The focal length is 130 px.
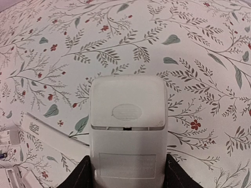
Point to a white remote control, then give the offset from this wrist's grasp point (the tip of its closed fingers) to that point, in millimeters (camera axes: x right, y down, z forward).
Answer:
(127, 125), offset (0, -32, -11)

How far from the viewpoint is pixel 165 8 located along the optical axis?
0.695 feet

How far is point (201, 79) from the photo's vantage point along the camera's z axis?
6.81 inches

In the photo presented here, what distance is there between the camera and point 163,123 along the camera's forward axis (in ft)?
0.265

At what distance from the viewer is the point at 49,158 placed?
0.176 meters

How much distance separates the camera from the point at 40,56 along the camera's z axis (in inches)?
8.91

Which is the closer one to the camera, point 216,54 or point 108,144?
point 108,144

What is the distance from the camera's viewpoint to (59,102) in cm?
19.6

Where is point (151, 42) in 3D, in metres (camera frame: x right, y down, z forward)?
(0.039, -0.079, 0.197)

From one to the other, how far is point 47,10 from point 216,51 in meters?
0.399

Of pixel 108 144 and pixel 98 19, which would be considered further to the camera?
pixel 98 19

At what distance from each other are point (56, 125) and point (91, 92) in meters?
0.141

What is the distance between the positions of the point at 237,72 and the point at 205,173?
0.166 m

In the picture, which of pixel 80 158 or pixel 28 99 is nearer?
pixel 80 158

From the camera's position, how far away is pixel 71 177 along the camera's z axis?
6.3 cm

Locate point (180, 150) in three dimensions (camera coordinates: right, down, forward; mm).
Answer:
(72, 75, 155)

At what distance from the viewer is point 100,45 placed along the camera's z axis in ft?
0.685

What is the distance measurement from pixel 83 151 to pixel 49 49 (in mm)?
199
